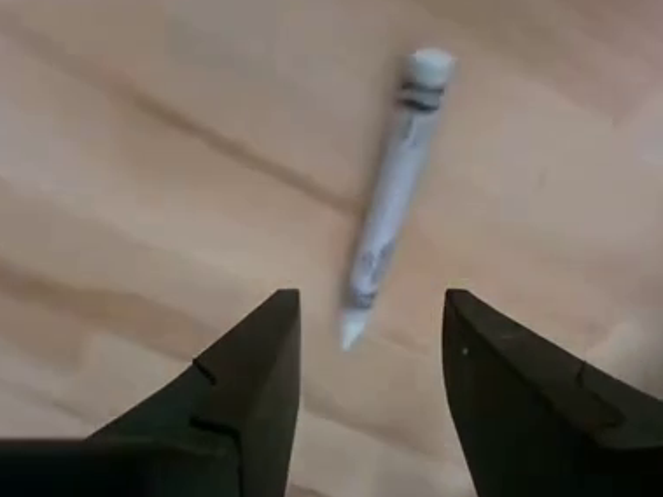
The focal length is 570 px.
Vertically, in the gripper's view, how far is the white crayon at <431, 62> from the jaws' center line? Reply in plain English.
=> The TCP, moving up or down in the tool frame to center on the white crayon at <431, 62>, needs to go 4.5 centimetres up.
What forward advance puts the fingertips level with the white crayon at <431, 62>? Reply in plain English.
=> Along the tool axis, the white crayon at <431, 62> sits beyond the tool tip by 3.3 centimetres.
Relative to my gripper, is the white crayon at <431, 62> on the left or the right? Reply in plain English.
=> Relative to the gripper, the white crayon at <431, 62> is on the right.
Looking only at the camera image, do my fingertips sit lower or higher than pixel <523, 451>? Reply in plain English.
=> The fingertips are higher in the camera image.
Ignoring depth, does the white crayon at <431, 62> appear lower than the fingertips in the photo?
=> No.
